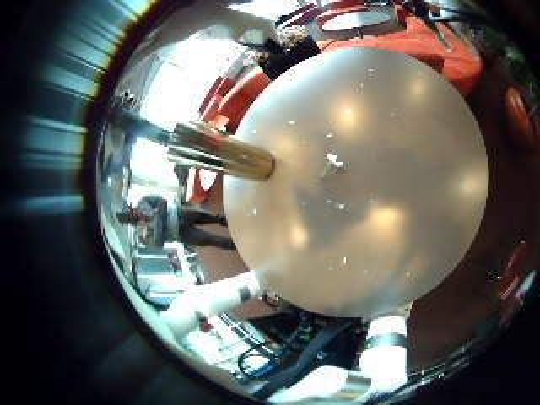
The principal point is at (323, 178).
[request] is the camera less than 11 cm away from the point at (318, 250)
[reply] No
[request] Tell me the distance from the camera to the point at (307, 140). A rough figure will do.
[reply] 33 cm
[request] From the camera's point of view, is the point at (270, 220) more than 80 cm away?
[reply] No
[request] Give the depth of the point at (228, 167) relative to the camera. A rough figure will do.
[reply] 25 cm
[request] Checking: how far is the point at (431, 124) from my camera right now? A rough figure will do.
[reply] 21 cm
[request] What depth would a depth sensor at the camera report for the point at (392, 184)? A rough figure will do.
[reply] 23 cm
